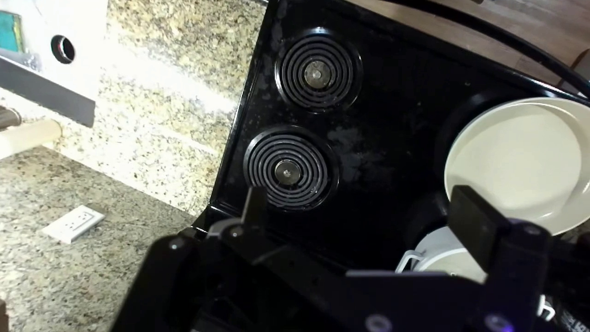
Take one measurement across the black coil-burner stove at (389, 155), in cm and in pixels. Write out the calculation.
Physical span ≈ 55.5 cm
Endpoints: (352, 267), (429, 36)
Apparent span = √((429 - 352)² + (267 - 36)²) = 243 px
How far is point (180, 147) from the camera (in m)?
0.881
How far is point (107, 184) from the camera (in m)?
0.913
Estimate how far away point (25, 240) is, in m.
0.675
